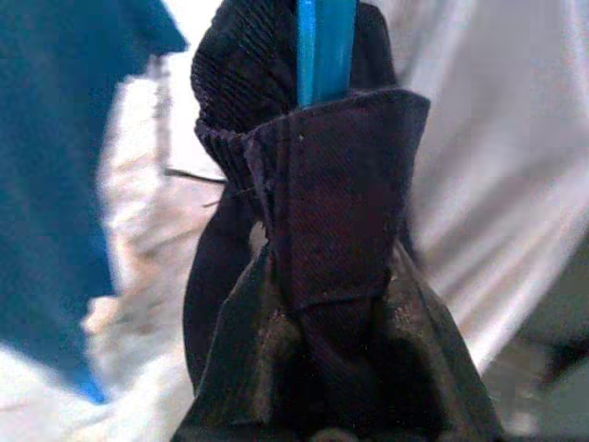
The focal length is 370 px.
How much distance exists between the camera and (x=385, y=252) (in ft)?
0.206

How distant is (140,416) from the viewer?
691mm

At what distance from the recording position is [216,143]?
91mm

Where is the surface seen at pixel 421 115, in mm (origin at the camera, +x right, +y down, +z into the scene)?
(21, -17, 62)

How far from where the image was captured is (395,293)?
6.3cm

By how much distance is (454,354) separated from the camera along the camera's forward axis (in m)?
0.057

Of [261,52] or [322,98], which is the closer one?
[322,98]

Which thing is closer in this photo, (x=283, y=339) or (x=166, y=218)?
(x=283, y=339)

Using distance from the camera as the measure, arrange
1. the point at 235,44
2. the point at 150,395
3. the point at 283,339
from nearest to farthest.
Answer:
the point at 283,339, the point at 235,44, the point at 150,395

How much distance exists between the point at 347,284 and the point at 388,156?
22mm

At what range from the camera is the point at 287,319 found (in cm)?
6.1

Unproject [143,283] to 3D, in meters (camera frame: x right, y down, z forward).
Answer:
(-0.342, 0.151, 0.844)

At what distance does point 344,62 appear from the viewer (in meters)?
0.068

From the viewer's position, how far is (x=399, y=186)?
0.062 metres

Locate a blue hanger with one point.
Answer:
[323,46]

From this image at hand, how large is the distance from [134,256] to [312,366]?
89.7 centimetres
